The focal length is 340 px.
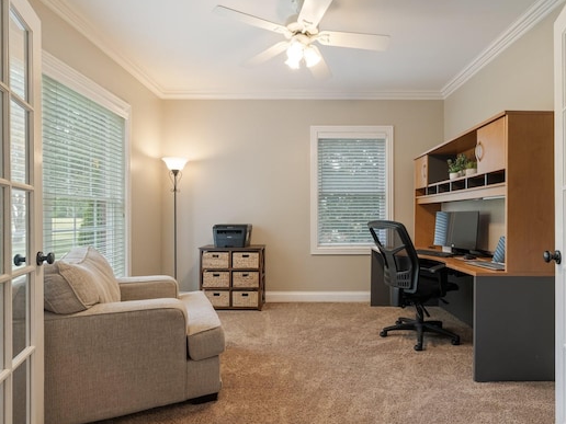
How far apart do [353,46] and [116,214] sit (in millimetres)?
2523

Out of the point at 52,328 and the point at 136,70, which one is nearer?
the point at 52,328

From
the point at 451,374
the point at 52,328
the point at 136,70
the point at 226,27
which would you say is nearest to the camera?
the point at 52,328

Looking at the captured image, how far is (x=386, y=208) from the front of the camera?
13.2ft

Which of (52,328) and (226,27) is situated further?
(226,27)

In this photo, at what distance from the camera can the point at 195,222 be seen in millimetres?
4135

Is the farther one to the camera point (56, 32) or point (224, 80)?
point (224, 80)

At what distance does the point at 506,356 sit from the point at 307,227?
7.86 ft

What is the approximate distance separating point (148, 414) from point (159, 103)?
332 centimetres

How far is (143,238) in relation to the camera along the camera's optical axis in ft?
12.2

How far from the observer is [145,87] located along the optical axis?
12.4 feet

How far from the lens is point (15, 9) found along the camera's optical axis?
52.7 inches

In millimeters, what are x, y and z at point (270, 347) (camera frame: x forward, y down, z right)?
(2700, 1060, -91)

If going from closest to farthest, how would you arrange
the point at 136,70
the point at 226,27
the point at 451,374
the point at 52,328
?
the point at 52,328 < the point at 451,374 < the point at 226,27 < the point at 136,70

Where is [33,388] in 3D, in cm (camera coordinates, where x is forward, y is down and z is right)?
(145, 71, -99)

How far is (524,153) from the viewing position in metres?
2.04

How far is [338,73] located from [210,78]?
136cm

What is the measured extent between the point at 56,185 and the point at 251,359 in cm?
183

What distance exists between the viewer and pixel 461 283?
321cm

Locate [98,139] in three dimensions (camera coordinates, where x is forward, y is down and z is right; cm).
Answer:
(301, -61, -154)

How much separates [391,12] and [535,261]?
1.92 m

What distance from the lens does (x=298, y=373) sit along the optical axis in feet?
7.42

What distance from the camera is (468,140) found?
9.37 ft
